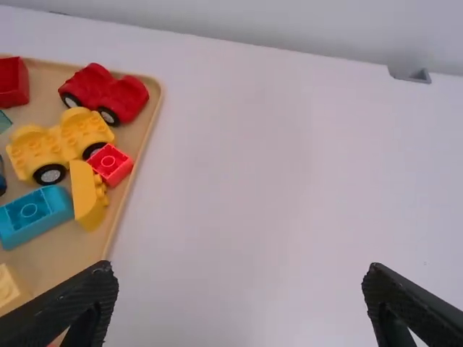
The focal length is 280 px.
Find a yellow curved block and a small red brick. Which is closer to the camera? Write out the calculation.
Yellow curved block: at (87, 194), depth ≈ 25.2 cm
Small red brick: at (109, 165), depth ≈ 28.9 cm
Comparison: 25.2 < 28.9
Closer to the camera: yellow curved block
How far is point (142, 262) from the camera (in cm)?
25.9
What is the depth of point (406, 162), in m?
0.352
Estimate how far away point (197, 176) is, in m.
0.311
